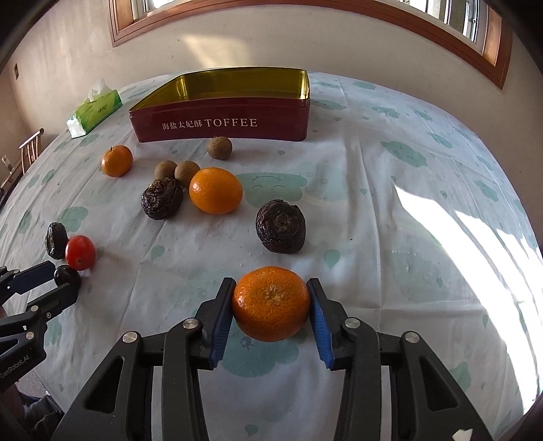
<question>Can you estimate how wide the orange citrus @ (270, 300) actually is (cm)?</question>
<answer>3.8 cm.</answer>
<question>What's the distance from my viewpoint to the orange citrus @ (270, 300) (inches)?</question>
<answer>3.7 in.</answer>
